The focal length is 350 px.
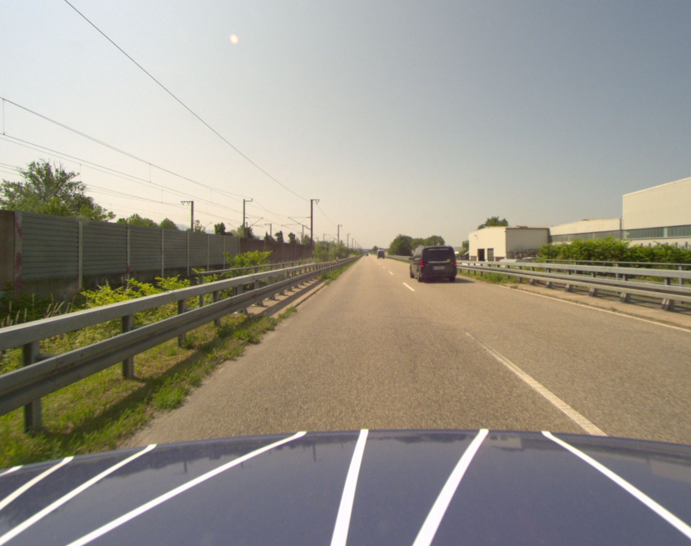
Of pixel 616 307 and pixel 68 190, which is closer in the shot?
pixel 616 307

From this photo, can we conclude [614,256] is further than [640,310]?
Yes

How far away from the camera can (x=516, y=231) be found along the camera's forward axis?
6859cm

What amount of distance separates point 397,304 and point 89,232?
11.5 m

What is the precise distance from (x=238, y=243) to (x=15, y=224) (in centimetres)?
1720

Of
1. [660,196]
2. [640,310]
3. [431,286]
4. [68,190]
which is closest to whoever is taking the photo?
[640,310]

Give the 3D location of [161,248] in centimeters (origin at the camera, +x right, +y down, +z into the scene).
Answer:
(-891, -123, 1779)

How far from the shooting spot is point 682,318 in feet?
26.3

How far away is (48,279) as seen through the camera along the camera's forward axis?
11667 mm

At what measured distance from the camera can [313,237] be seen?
6435 cm

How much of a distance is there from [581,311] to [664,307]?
2.24 meters

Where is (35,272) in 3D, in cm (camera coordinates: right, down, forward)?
(-927, -3, 1121)

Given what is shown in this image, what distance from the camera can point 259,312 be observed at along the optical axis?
10.1 m

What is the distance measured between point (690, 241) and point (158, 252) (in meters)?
55.1

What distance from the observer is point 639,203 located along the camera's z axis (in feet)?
154

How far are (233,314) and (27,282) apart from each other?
25.8 feet

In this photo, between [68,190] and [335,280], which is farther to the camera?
[68,190]

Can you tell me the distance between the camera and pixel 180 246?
19.6 meters

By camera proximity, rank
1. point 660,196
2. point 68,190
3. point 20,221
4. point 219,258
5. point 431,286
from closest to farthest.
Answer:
point 20,221 → point 431,286 → point 219,258 → point 660,196 → point 68,190

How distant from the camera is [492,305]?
447 inches

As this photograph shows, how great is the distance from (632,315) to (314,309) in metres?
8.50

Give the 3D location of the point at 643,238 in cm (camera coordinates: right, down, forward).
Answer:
(4181, -477, 4699)

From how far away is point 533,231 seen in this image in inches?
2696
